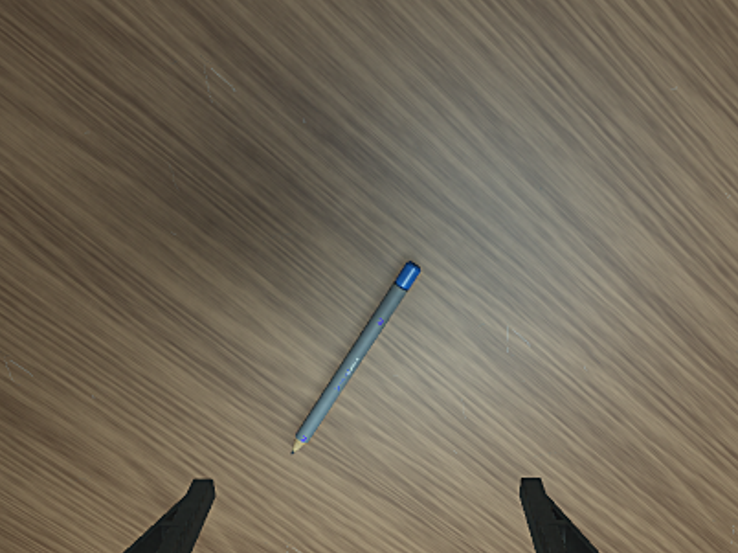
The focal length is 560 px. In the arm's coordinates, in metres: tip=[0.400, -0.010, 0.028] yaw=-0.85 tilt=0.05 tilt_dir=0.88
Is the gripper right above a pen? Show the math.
Pen: pixel (357, 353)
Where the gripper would land: (380, 346)
Offset right in the picture ≈ -0.011 m
Offset up in the picture ≈ 0.000 m
Picture right, in the arm's axes = (cos(yaw), sin(yaw)) = (cos(-0.85), sin(-0.85)) = (0.660, -0.751)
Picture up, in the arm's axes = (-sin(yaw), cos(yaw)) = (0.751, 0.660)
Move = offset right × picture right + offset up × picture up = -0.011 × (0.660, -0.751) + 0.000 × (0.751, 0.660) = (-0.007, 0.008) m
New position = tip + move = (0.400, -0.010) + (-0.007, 0.008) = (0.393, -0.002) m
Length of the move = √((-0.007)² + 0.008²) = 0.011 m
Lined up (within 0.02 m)? 0.011 < 0.02, so yes
